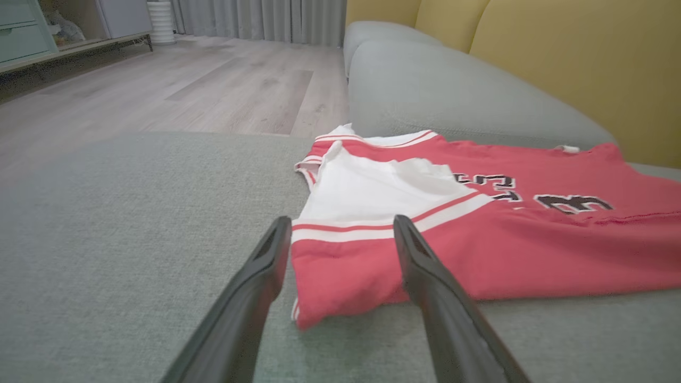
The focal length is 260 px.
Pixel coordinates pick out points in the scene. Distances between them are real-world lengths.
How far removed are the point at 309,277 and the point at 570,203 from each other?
9.61 inches

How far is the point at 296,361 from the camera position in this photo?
120 millimetres

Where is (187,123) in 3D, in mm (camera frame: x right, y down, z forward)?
(-693, -362, 1164)

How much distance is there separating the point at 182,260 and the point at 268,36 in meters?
3.616

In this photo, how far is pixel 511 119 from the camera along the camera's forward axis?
0.519m

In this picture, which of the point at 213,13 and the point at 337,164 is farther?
the point at 213,13

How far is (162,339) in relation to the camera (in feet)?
0.405

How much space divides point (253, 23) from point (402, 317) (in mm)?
3710

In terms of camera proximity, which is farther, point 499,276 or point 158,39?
point 158,39

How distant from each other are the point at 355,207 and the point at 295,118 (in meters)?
1.212

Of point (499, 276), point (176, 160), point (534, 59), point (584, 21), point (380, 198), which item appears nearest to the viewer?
point (499, 276)

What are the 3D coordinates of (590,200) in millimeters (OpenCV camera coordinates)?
(232, -2, 232)

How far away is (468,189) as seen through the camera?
0.720 feet

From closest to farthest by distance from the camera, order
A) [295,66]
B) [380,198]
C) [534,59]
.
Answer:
[380,198], [534,59], [295,66]

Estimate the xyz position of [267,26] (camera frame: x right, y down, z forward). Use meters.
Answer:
(-0.845, -2.065, 2.995)

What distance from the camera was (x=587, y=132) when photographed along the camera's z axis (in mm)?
529

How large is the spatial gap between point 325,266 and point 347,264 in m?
0.013

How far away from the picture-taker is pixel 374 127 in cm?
56.1

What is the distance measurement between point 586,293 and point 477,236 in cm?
7.1

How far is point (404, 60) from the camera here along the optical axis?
33.07 inches

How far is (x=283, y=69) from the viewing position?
6.697 ft

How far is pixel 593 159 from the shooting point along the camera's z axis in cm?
33.5

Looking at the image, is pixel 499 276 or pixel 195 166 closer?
pixel 499 276
